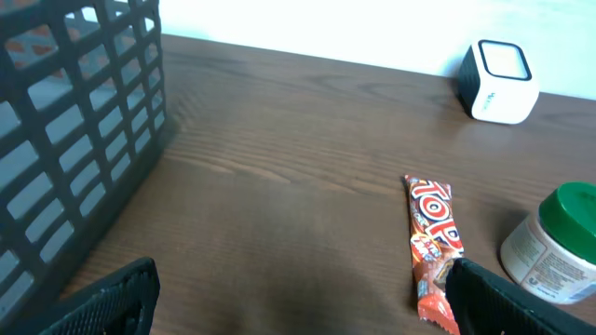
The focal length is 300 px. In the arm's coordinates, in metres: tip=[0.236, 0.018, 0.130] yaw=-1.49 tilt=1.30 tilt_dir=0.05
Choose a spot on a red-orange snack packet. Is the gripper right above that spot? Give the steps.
Red-orange snack packet: at (435, 242)
Spot straight below the gripper: below the picture
Gap right in the picture ≈ 0.137 m
Gap up in the picture ≈ 0.108 m
Picture right, in the arm's axes = (cos(yaw), sin(yaw)) = (cos(-1.49), sin(-1.49)) = (0.081, -0.997)
Picture up, in the arm's axes = (-sin(yaw), cos(yaw)) = (0.997, 0.081)
Move = gap right * picture right + gap up * picture up = 0.137 * (0.081, -0.997) + 0.108 * (0.997, 0.081) = (0.119, -0.128) m
New position = tip + move = (0.236, 0.018) + (0.119, -0.128) = (0.355, -0.110) m
Distance to move = sqrt(0.119^2 + (-0.128)^2) = 0.175 m
Lined up (within 0.02 m)? 0.175 >= 0.02, so no
